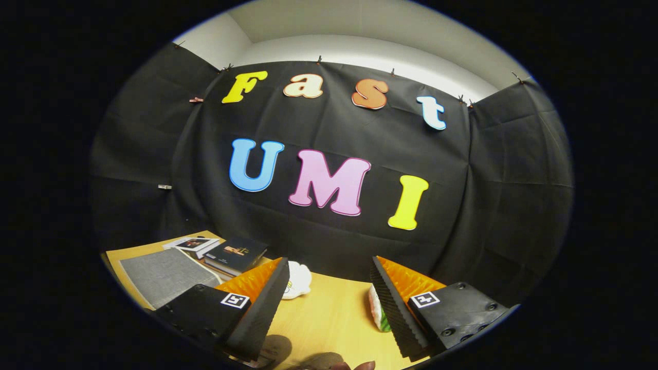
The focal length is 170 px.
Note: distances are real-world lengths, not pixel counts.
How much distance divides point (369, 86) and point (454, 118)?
62.7 cm

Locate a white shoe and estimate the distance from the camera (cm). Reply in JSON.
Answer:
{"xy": [297, 280], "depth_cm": 50.1}

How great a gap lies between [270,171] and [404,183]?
72.1 centimetres

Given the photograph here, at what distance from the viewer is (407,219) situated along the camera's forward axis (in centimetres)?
85.3

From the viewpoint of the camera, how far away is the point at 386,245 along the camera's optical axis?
2.822 feet

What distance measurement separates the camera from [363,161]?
845 mm

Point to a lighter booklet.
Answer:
[193,242]

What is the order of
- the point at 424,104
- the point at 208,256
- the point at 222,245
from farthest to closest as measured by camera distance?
the point at 424,104, the point at 222,245, the point at 208,256

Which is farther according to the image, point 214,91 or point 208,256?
point 214,91

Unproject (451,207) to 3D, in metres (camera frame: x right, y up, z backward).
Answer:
(0.712, -0.113, -0.840)

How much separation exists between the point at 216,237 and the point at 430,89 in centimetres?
179.6

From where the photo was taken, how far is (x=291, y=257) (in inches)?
34.32

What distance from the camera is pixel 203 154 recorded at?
0.829 meters

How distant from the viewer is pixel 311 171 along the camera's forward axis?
85.6 cm

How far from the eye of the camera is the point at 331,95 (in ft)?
2.721

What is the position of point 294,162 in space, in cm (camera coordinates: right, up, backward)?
(-20.9, 17.8, -85.8)

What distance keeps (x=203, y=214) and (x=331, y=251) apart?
879 millimetres

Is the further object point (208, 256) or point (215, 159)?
point (215, 159)

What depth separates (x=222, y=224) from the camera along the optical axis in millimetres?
854
